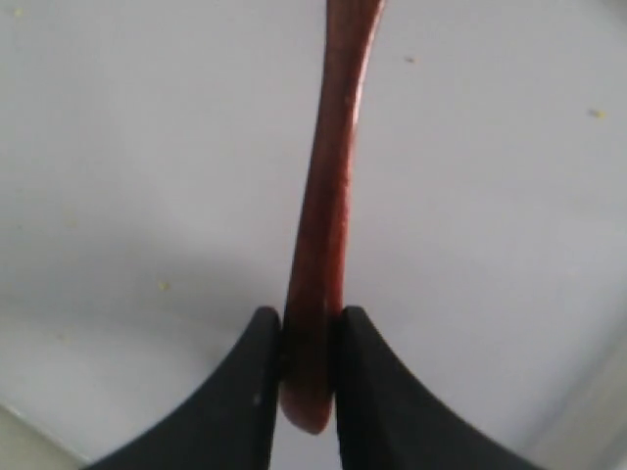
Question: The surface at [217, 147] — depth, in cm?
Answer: 12.7 centimetres

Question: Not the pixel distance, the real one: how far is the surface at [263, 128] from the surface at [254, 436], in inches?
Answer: 3.1 inches

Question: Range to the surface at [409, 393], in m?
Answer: 0.080 metres

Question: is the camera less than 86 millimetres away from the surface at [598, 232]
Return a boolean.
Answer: false

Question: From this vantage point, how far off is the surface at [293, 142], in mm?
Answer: 127 millimetres

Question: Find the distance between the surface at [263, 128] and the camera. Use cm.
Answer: 12.6 centimetres

